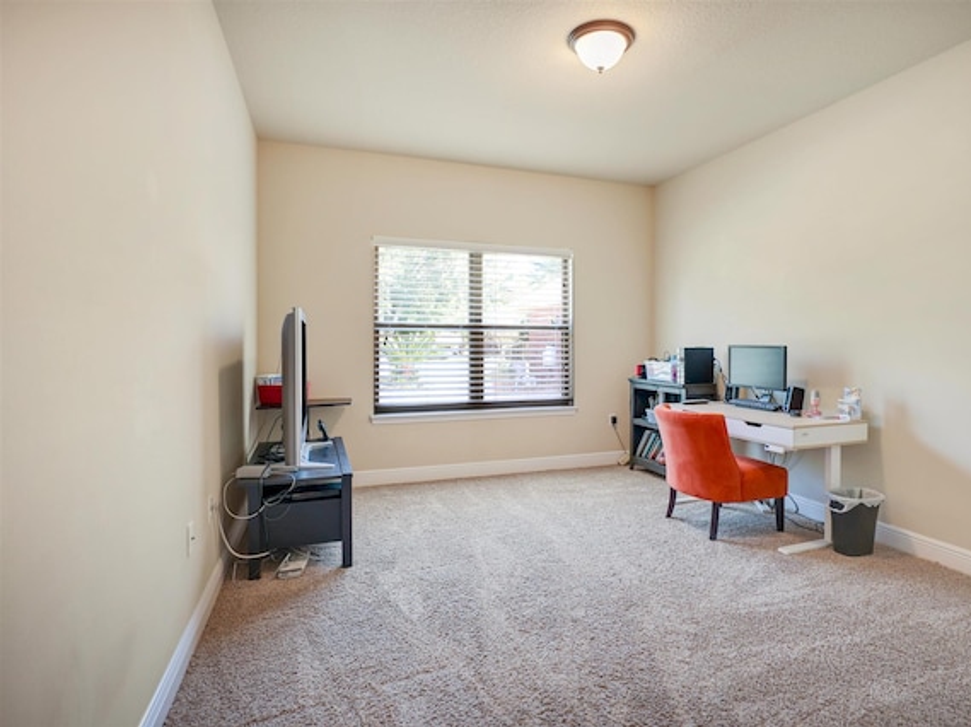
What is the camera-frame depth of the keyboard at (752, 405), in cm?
386.5
